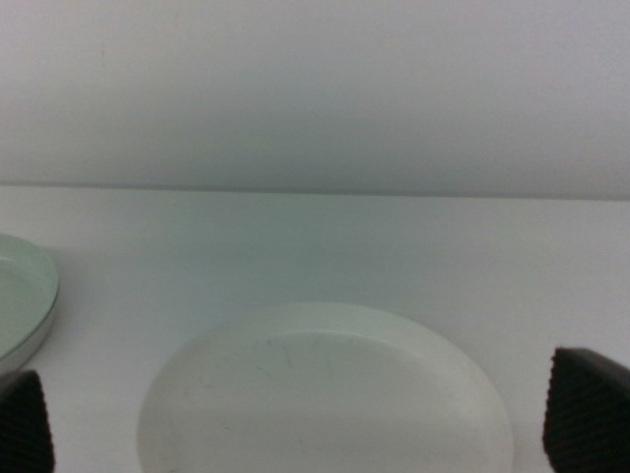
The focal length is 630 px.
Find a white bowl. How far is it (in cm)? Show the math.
Location: (326, 406)
Edges: (143, 403), (503, 403)
Size in pixels = 503 - 143 = 360 px
Physical size: about 19.4 cm
Distance from the camera = focal length * physical size / size in pixels = 630 * 19.4 / 360 = 34.0 cm
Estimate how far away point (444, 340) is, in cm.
38.5
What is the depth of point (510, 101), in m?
0.60
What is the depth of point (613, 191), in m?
0.65
